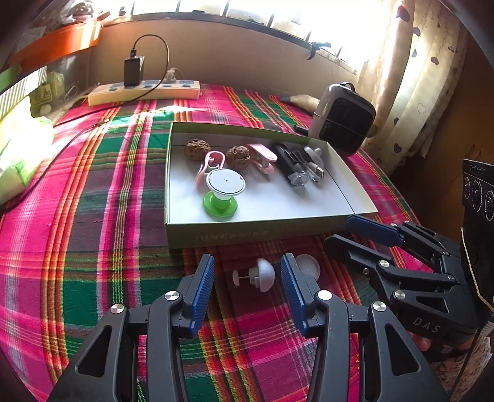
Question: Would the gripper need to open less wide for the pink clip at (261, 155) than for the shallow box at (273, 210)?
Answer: yes

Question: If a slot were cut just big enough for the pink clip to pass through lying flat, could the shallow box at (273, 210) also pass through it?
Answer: no

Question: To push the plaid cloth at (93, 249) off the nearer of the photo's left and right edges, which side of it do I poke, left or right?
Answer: right

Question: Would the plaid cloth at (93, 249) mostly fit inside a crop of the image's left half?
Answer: yes

